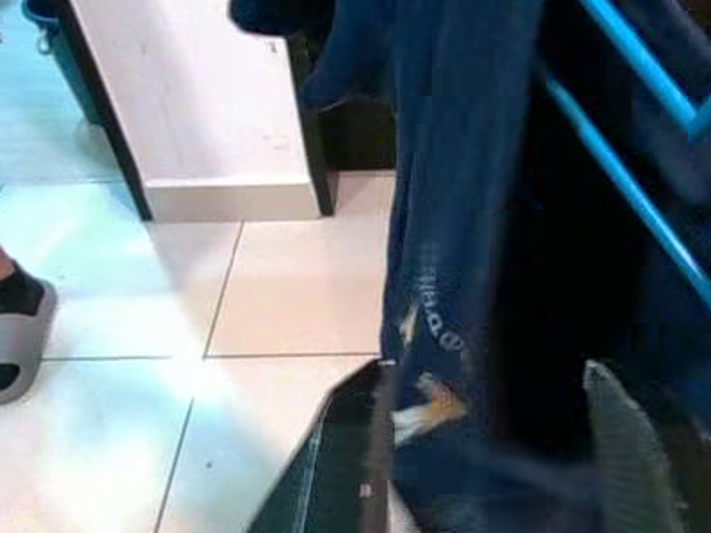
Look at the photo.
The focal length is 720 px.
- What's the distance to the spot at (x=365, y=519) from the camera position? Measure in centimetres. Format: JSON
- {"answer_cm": 7.6}
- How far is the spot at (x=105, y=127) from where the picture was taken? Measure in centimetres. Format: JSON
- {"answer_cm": 125.9}
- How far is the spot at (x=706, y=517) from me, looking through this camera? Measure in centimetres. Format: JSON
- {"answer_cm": 7.0}
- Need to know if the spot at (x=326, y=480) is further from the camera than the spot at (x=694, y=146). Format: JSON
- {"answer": false}
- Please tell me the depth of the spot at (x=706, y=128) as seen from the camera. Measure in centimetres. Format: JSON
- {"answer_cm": 16.7}
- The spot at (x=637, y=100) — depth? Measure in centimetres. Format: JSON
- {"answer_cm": 18.3}
